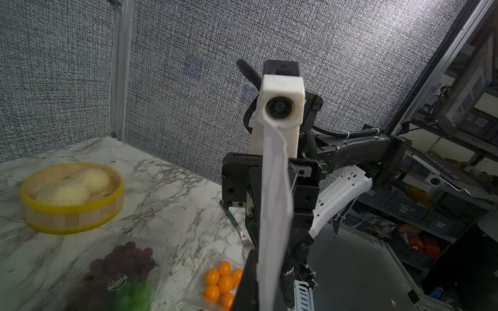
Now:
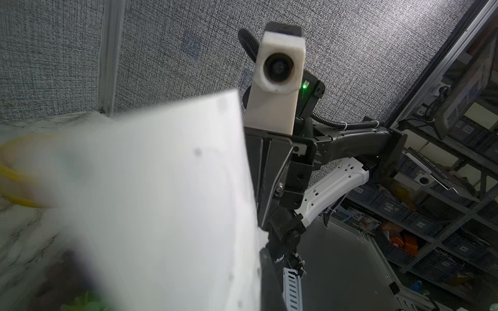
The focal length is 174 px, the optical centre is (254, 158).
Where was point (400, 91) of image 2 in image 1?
[401, 93]
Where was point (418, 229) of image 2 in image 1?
[438, 229]
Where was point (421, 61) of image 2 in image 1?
[420, 63]
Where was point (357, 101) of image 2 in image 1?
[358, 106]
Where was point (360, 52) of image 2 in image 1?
[356, 60]
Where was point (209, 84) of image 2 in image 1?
[212, 102]
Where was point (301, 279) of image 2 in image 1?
[313, 292]
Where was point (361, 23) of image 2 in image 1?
[355, 32]
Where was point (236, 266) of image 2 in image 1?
moved
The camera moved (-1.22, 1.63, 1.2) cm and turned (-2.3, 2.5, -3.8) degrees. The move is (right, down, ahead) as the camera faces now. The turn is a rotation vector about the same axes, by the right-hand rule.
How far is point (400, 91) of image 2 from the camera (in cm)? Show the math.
In image 1: (401, 93)
Lens distortion: small
Corrected for the turn = (401, 93) rotated by (2.3, -2.5, 3.8) degrees = (394, 97)
Shift in x = 394 - 400 = -6 px, too small to triangulate
Depth: about 58.3 cm
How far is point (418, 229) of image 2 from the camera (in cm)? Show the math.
In image 1: (438, 229)
Lens distortion: small
Corrected for the turn = (438, 229) rotated by (2.3, -2.5, 3.8) degrees = (415, 229)
Shift in x = 415 - 418 = -3 px, too small to triangulate
Depth: about 195.2 cm
